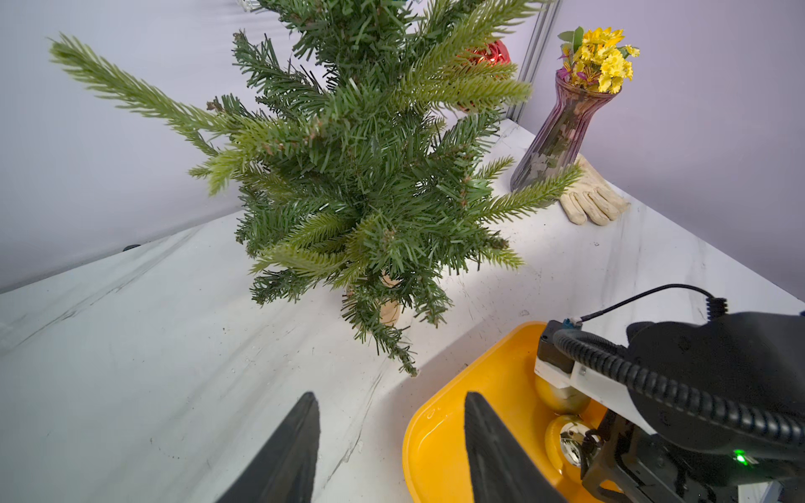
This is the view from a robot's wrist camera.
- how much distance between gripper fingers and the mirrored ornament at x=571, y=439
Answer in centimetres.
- 30.4 centimeters.
